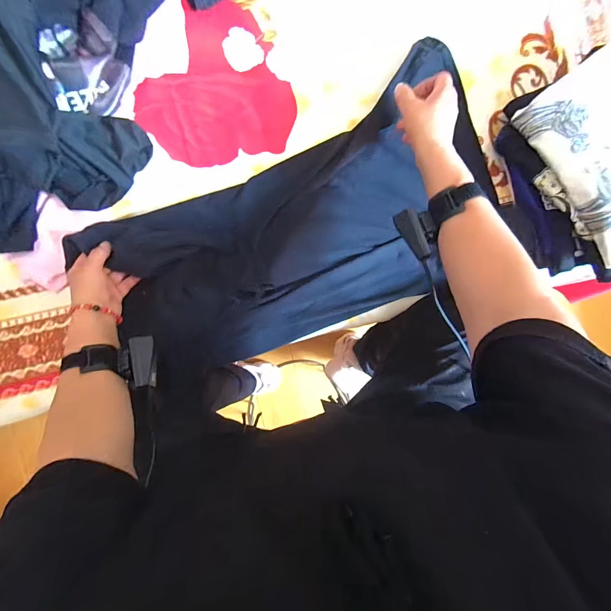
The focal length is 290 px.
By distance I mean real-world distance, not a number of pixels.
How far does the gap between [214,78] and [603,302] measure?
1554 millimetres

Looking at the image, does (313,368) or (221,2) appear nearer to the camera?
(221,2)

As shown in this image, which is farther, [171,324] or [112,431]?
[171,324]

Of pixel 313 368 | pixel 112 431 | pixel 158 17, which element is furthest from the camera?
pixel 313 368

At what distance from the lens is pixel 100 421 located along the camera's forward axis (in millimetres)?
346

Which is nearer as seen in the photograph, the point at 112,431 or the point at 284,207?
the point at 112,431

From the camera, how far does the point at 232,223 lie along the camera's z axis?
1.521 feet

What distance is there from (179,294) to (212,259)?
3.28 inches

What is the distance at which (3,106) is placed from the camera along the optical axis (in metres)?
0.360

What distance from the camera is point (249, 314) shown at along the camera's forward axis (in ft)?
1.601

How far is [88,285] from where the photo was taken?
1.334ft

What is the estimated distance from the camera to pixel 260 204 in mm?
470

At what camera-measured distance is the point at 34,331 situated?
18.22 inches

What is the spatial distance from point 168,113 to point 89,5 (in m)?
0.144

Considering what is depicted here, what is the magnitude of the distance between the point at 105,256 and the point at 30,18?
30.5 centimetres

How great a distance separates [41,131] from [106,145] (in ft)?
0.227

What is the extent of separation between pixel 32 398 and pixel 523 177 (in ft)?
2.993

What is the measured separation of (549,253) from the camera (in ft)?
1.657

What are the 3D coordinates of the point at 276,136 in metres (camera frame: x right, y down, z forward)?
(-0.048, -0.279, 0.484)

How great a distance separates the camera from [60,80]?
0.396 meters

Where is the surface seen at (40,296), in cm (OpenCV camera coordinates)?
(-41.7, -1.5, 45.9)

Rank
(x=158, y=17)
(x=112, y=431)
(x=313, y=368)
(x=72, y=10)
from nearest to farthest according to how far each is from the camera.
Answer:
(x=112, y=431) < (x=72, y=10) < (x=158, y=17) < (x=313, y=368)

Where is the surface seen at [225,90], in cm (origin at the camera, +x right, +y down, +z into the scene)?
(-13.3, -35.5, 48.3)
